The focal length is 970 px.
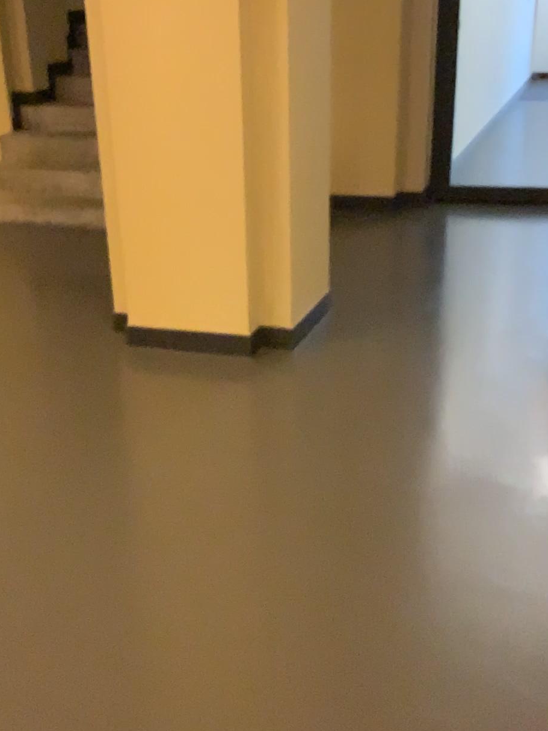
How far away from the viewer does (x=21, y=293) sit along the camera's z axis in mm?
4765

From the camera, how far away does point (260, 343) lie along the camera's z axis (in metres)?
3.92

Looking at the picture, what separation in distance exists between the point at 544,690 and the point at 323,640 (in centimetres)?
48

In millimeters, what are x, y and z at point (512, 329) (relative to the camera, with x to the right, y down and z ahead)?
(975, -146, 4039)

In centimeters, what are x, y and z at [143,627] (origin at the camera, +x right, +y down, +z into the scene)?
(-30, 61, 224)

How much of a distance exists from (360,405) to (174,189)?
1.10 m

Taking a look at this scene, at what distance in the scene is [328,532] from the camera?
263 cm

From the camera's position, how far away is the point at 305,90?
3808 millimetres

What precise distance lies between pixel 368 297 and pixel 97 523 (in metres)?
2.18

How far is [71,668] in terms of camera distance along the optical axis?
210cm

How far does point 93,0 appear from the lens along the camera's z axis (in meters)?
3.56

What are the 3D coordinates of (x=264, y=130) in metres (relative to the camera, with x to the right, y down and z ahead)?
(-0.03, -0.87, 3.65)

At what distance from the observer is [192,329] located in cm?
393

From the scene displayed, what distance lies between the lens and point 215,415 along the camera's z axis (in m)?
3.34

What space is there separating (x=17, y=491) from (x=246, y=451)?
0.72 metres

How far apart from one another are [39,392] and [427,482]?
1519 mm

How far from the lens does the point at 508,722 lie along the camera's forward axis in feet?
6.36

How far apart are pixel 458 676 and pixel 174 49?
2432 mm
